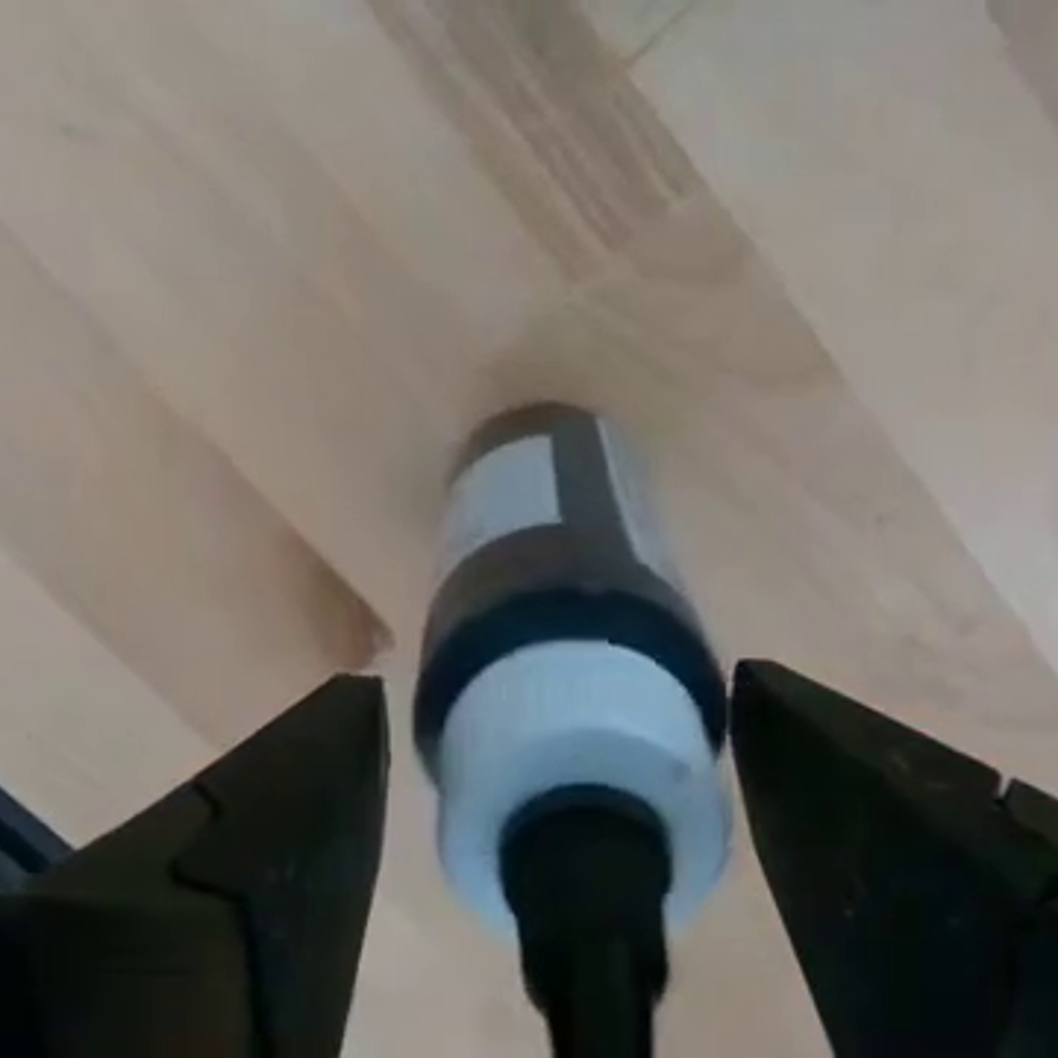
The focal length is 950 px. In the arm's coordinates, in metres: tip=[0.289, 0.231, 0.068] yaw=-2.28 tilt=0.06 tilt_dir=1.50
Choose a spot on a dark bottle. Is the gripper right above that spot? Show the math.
Dark bottle: pixel (539, 545)
Where the gripper would land: (563, 696)
Error right in the image ≈ -0.004 m
Error up in the image ≈ 0.018 m
Image right, in the arm's axes = (cos(yaw), sin(yaw)) = (cos(-2.28), sin(-2.28)) = (-0.651, -0.759)
Image up, in the arm's axes = (-sin(yaw), cos(yaw)) = (0.759, -0.651)
Move = error right * image right + error up * image up = -0.004 * (-0.651, -0.759) + 0.018 * (0.759, -0.651) = (0.016, -0.009) m
New position = tip + move = (0.289, 0.231) + (0.016, -0.009) = (0.305, 0.222) m
Distance to move = sqrt(0.016^2 + (-0.009)^2) = 0.018 m
Lined up (within 0.02 m)? 0.018 < 0.02, so yes
